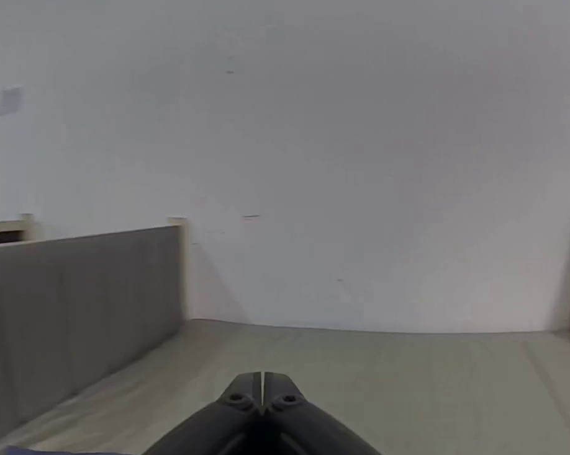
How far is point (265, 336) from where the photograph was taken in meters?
1.119

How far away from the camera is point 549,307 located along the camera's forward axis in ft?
3.548

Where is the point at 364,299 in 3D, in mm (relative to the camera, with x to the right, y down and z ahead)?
(277, 252, 1198)

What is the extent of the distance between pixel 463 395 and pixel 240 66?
1263 mm

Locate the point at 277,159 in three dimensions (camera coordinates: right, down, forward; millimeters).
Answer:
(-26, -240, 1220)

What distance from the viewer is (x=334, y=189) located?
1195mm

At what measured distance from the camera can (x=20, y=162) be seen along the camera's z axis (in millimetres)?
1416

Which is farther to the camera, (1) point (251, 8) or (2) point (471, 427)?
(1) point (251, 8)

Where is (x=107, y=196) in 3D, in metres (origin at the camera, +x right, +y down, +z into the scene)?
(-0.732, -0.127, 1.337)

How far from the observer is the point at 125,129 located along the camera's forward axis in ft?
4.286

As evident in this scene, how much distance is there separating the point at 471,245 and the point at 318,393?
2.467 feet

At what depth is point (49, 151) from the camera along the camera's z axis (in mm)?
1380

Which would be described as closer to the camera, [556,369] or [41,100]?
[556,369]

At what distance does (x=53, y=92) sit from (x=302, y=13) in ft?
3.916

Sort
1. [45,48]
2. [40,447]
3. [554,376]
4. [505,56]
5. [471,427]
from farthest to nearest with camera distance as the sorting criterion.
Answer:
[45,48] > [505,56] > [554,376] > [471,427] > [40,447]

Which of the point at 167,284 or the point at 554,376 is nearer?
the point at 554,376

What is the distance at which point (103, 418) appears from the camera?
1.899 ft

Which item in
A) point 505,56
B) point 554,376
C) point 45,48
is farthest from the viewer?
point 45,48

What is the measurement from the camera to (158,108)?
127.9 cm

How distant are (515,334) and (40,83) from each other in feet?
7.655

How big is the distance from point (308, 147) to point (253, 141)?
0.201 metres

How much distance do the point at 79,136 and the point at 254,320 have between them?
1.093 m

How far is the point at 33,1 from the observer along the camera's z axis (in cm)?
135.8
